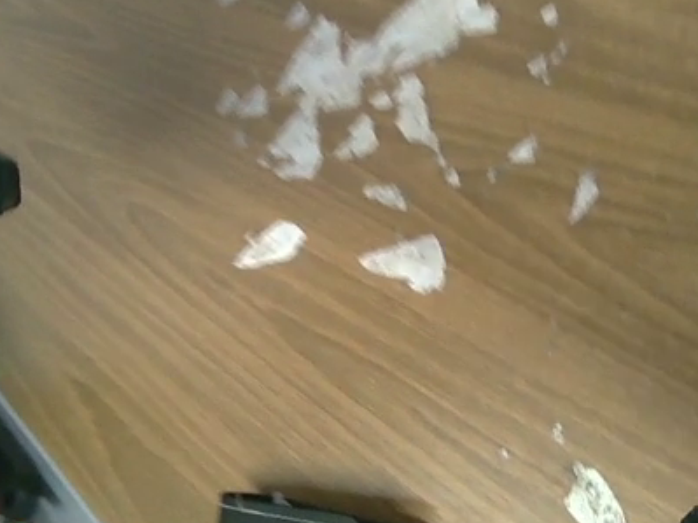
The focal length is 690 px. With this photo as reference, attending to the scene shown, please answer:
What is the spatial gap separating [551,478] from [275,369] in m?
0.112

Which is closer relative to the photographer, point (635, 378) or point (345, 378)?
point (635, 378)

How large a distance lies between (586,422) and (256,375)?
12.9cm

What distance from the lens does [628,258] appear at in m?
0.182

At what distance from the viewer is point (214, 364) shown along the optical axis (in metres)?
0.278

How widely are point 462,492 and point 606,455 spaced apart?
1.76 inches

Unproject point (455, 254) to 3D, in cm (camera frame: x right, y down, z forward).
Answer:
(3.4, -0.2, 21.6)

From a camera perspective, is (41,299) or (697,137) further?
(41,299)

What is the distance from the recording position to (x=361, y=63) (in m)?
0.257

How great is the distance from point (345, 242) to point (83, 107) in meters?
0.211

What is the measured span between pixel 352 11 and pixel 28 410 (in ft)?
0.869

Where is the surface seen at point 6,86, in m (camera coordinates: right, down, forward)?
(-0.218, -0.111, 0.450)

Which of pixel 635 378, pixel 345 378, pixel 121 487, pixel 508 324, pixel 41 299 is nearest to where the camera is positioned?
pixel 635 378

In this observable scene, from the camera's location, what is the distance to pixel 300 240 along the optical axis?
0.851ft

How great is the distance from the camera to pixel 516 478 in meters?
0.189

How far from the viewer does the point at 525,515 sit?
0.185 metres

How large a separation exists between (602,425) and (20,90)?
403 millimetres

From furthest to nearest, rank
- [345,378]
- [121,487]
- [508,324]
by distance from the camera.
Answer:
[121,487]
[345,378]
[508,324]

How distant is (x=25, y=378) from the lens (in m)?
0.373

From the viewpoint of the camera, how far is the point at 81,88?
1.268 ft

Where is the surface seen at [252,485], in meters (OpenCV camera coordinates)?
(-0.036, 0.084, 0.252)

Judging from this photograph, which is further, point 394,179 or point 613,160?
point 394,179

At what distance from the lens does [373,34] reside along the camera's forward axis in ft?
0.839
